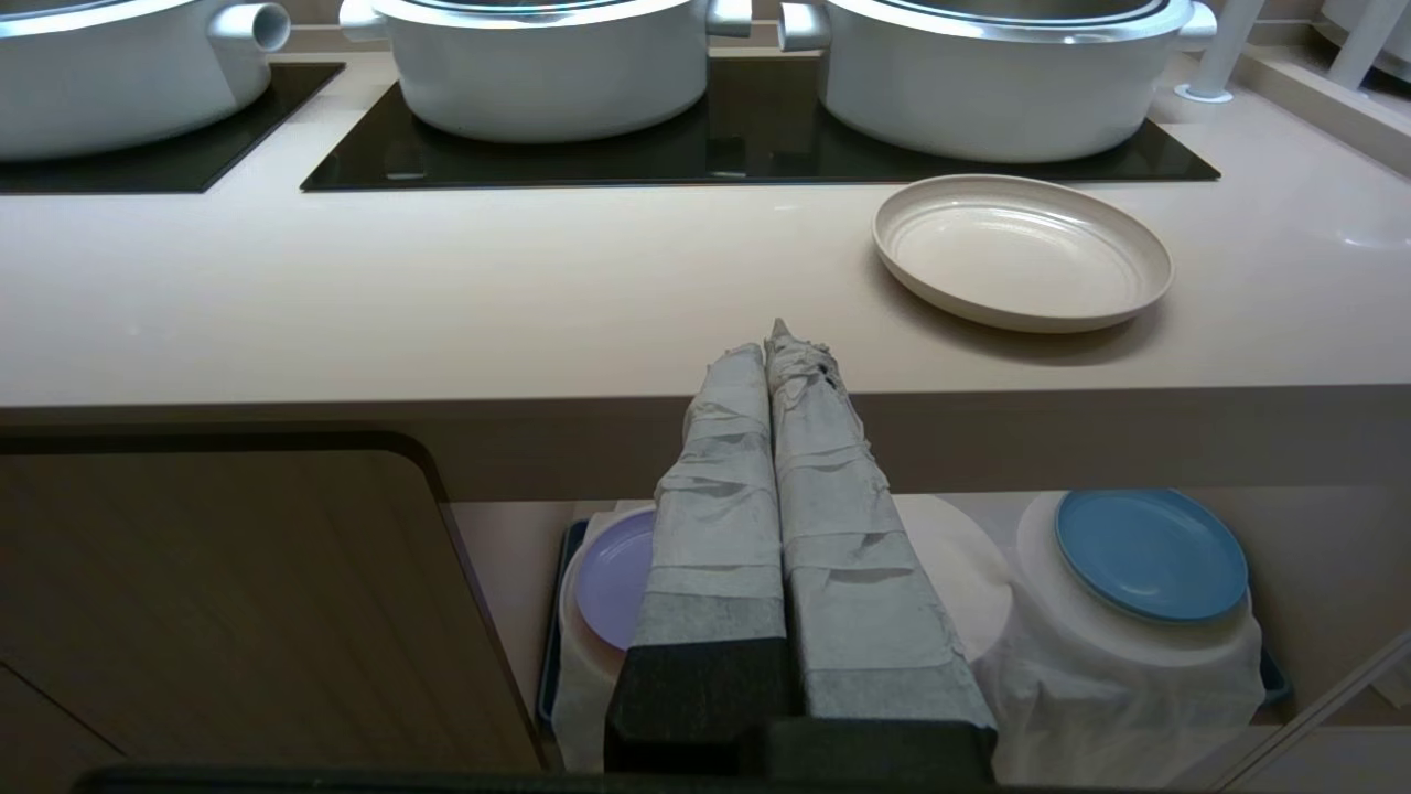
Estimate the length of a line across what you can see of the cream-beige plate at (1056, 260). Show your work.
Physical size: about 19.6 cm
Edge pixels: (873, 227), (1170, 281)
Size in the image = sqrt((1170 - 873)^2 + (281 - 227)^2) = 302 px
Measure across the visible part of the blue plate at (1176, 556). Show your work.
Physical size: about 18.6 cm
Edge pixels: (1065, 556), (1243, 556)
Size in the image = 1243 - 1065 = 178 px
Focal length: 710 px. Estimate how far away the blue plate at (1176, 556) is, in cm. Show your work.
Distance = focal length * physical size / size in the image = 710 * 18.6 / 178 = 74.2 cm
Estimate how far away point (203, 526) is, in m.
0.456
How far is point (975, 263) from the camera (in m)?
0.505
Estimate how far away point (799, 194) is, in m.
0.586
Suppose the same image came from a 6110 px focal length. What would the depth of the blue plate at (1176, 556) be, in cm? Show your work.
Distance = focal length * physical size / size in the image = 6110 * 18.6 / 178 = 638.5 cm
